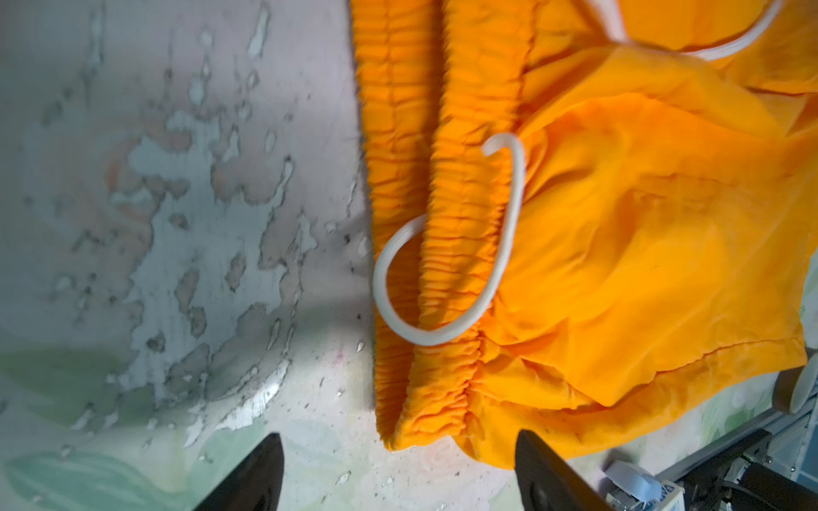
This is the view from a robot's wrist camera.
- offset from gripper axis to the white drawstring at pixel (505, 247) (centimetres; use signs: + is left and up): (-4.1, 5.0)
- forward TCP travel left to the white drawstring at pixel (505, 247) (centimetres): 3.7
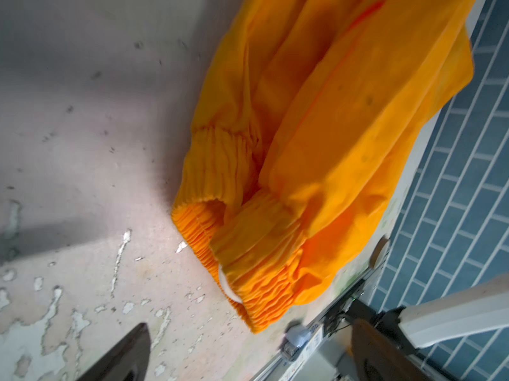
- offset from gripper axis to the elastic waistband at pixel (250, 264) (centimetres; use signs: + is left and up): (-0.1, 1.9)
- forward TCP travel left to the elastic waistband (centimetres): 1.9
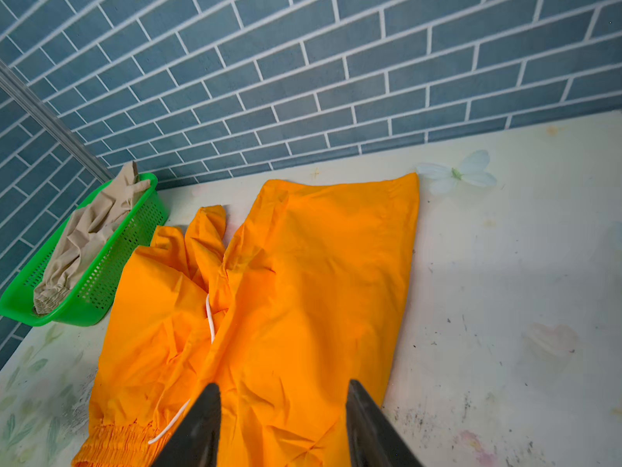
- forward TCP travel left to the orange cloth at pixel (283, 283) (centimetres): 24.9
